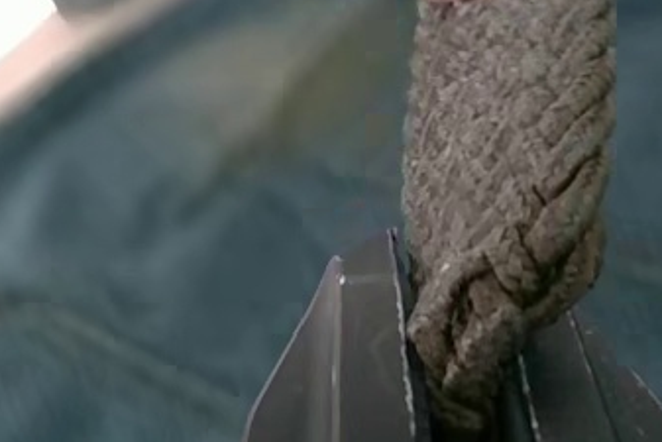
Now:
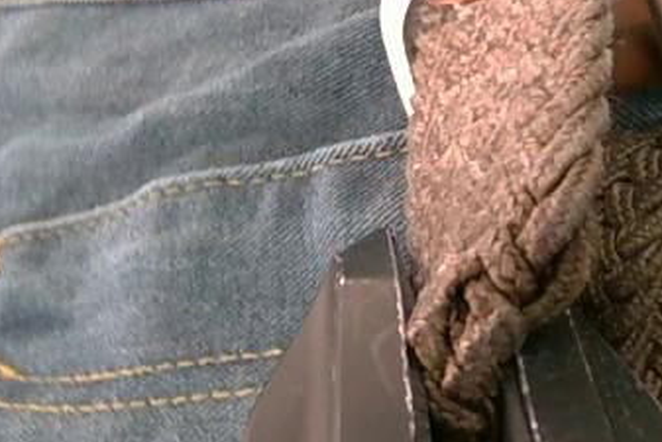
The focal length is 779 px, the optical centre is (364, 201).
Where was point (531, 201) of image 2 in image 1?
moved
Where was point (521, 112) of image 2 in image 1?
moved
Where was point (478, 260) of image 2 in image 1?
moved
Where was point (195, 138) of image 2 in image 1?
hidden
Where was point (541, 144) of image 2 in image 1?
moved
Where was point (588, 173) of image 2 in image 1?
moved
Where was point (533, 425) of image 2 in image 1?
on the gripper
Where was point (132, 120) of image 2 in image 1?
hidden
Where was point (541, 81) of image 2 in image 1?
moved
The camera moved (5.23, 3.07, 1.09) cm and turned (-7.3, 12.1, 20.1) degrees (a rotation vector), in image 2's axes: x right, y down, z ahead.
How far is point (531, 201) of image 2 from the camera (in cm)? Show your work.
In image 1: it moved, so can't triangulate
Estimated depth ≈ 6.7 cm
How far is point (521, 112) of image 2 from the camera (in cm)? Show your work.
In image 1: it moved, so can't triangulate
Estimated depth ≈ 7.3 cm
